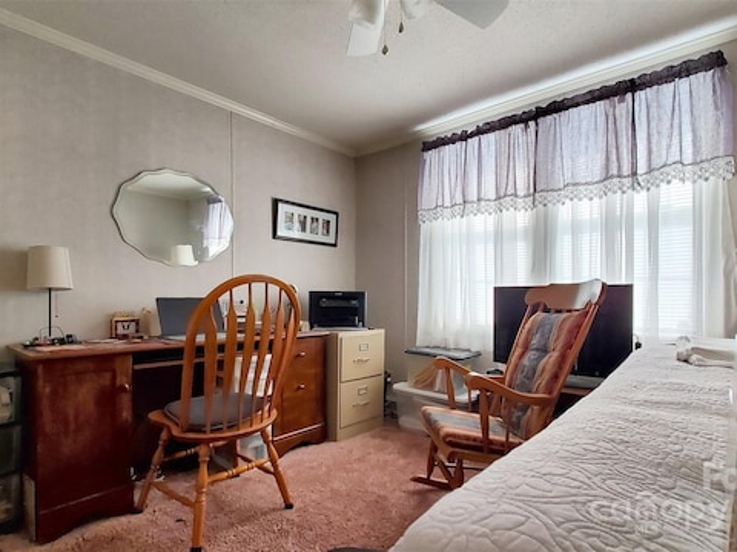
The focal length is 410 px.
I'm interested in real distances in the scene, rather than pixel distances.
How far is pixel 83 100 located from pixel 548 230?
2822 millimetres

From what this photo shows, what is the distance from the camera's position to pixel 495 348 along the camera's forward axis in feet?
8.97

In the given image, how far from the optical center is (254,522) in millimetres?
1798

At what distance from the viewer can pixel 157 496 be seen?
6.73 feet

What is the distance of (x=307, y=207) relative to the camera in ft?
11.2

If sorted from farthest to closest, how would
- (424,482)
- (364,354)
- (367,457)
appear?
(364,354), (367,457), (424,482)

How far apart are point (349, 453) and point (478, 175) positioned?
2095 mm

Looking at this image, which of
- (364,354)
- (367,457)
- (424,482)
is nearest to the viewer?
(424,482)

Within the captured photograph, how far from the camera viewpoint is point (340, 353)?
2.83m

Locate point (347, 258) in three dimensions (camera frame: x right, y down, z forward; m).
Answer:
(-0.19, -0.16, 3.78)

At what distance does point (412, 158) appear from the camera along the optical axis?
3.48m

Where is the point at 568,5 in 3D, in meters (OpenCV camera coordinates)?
(0.93, -1.25, 1.91)

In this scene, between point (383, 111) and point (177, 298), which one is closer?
point (177, 298)

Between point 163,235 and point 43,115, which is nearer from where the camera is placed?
point 43,115

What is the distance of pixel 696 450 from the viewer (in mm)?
710

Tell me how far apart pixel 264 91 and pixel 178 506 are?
244 centimetres

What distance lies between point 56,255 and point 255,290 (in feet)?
4.01

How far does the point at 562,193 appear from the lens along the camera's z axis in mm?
2601

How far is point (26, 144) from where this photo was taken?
2.06 metres

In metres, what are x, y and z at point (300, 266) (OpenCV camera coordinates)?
(-0.56, -0.08, 3.38)

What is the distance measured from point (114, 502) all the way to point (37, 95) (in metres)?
2.01

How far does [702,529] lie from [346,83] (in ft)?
8.77

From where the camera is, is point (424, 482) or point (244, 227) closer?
point (424, 482)
